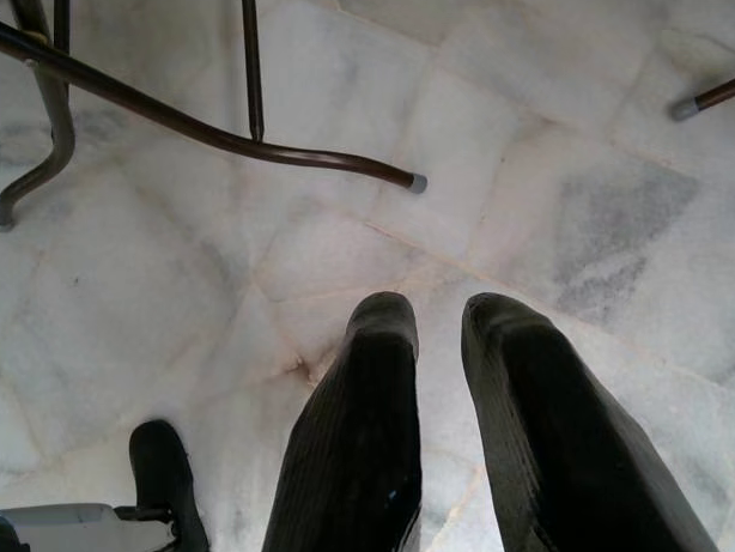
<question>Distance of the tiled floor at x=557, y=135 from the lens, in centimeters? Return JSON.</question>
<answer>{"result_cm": 71.2}</answer>
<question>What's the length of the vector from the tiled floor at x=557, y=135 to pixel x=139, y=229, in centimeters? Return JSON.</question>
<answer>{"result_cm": 64.2}</answer>
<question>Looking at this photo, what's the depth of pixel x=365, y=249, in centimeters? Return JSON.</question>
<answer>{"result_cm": 69.7}</answer>
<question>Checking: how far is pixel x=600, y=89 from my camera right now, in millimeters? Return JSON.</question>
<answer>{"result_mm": 725}</answer>
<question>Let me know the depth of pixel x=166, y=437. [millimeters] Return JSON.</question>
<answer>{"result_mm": 652}</answer>
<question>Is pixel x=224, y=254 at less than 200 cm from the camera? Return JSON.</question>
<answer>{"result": true}</answer>
